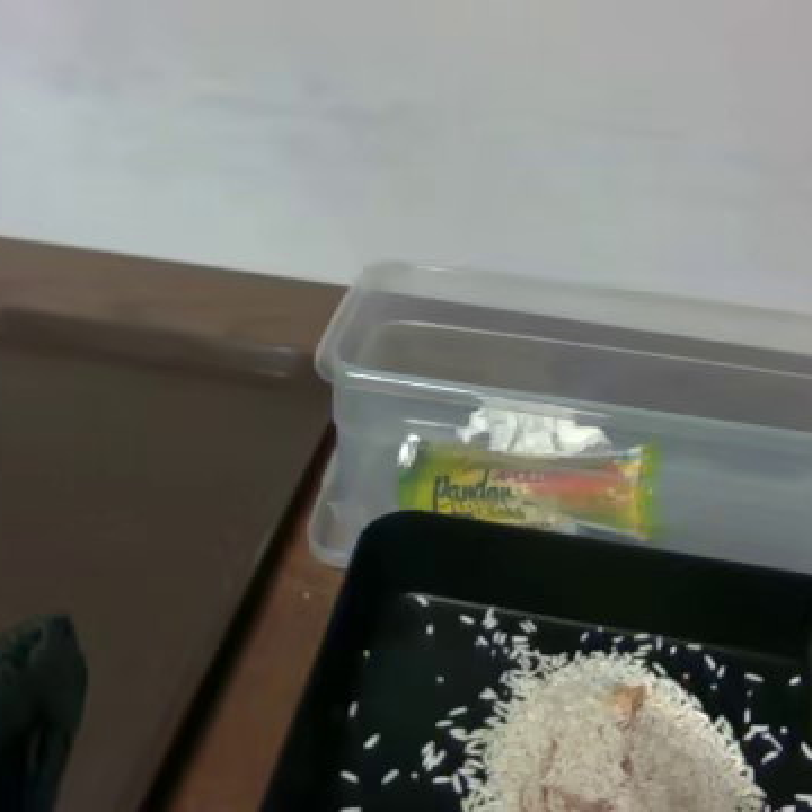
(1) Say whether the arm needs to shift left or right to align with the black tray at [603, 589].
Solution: right
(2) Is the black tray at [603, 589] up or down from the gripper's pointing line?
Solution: down
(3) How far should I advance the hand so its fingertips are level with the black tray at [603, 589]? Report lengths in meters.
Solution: 0.175 m
